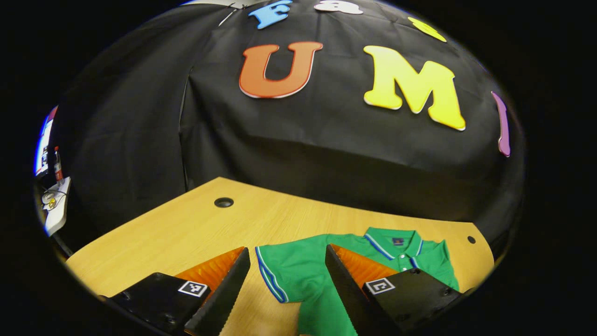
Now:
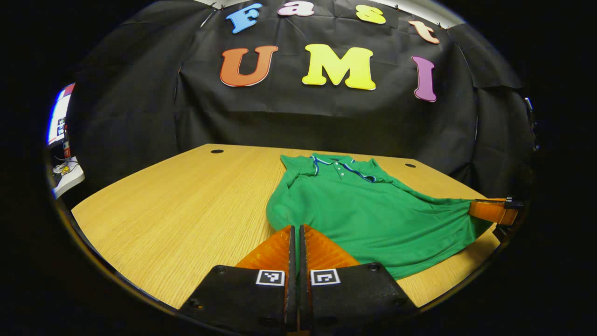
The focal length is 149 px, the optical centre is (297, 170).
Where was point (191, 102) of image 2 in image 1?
[201, 116]
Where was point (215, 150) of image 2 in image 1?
[222, 198]
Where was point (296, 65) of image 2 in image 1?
[352, 72]
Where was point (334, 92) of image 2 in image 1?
[410, 126]
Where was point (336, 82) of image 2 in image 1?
[415, 108]
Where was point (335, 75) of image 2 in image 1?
[413, 97]
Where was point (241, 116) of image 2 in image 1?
[266, 146]
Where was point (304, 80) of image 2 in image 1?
[367, 97]
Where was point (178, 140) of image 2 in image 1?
[186, 166]
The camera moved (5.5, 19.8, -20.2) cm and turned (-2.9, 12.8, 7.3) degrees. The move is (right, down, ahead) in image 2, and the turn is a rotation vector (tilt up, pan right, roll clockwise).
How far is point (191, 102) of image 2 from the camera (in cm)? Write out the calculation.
In image 1: (201, 116)
Lens distortion: too large to triangulate
Estimated depth ≈ 56.3 cm
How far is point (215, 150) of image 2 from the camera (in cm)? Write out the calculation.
In image 1: (222, 198)
Lens distortion: too large to triangulate
Estimated depth ≈ 55.8 cm
